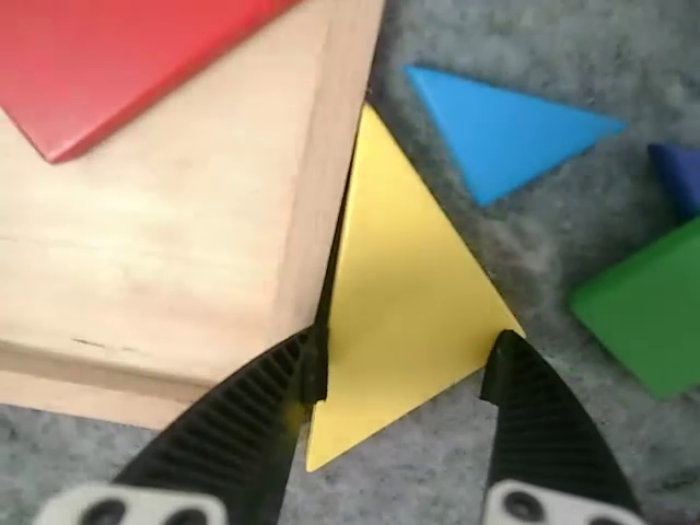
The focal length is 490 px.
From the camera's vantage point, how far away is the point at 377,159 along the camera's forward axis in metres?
0.107

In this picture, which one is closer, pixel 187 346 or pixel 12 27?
pixel 12 27

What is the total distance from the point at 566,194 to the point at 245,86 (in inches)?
3.08

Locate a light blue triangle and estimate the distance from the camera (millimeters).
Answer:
[503, 125], 106 millimeters

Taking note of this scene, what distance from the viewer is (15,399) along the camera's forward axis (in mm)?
123

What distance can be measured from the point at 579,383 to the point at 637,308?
30mm

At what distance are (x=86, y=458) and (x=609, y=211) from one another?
6.06 inches

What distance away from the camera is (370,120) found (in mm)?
105

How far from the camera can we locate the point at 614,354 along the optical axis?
0.392 feet

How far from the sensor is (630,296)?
0.372ft

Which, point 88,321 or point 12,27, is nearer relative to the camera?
point 12,27

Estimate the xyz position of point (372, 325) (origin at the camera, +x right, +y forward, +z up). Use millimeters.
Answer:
(3, 119, -15)

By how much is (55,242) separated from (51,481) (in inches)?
2.88

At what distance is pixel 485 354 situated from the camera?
12.3 centimetres

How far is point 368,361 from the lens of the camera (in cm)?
12.2

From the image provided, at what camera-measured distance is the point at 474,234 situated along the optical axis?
12.1 cm

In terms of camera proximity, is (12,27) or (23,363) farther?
(23,363)

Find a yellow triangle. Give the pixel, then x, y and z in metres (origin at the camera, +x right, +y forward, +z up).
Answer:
(405, 275), at (0.010, 0.116, -0.003)

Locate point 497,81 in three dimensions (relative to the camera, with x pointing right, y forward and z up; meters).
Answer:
(0.030, 0.110, 0.040)
